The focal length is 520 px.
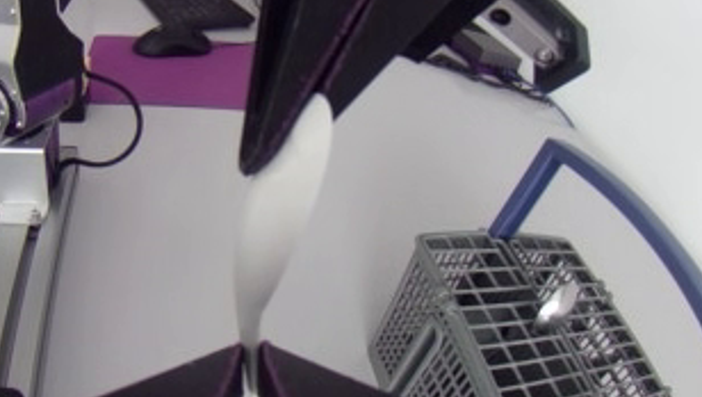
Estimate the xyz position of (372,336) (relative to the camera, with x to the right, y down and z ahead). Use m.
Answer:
(0.020, 0.114, 0.421)

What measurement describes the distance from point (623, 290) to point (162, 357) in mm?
540

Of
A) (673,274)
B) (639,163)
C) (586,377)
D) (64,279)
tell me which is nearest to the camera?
(673,274)

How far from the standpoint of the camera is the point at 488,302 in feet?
1.048

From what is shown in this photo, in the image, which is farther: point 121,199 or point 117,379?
point 121,199

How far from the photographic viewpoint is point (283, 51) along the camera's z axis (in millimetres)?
89

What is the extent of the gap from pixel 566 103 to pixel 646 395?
868mm

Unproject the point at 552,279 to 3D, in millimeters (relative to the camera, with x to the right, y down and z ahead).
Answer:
(148, 56, 354)

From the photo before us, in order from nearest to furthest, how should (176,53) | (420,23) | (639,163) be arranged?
(420,23)
(176,53)
(639,163)

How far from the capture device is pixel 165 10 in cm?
86.8

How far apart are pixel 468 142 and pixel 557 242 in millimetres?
408

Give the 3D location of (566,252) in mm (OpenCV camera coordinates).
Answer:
(171, 40, 383)

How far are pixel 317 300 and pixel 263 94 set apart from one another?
35.5 cm

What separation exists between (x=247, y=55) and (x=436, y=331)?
636mm

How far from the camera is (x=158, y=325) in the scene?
1.198 feet

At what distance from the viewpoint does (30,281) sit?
0.310 metres

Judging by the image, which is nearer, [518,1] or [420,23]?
[420,23]

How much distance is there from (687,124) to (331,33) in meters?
0.889

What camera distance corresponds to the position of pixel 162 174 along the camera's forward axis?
0.512 m

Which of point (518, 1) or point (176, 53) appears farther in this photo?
point (176, 53)

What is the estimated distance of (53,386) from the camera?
0.293m

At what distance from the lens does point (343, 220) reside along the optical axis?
537 mm

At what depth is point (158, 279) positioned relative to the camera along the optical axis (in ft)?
1.313
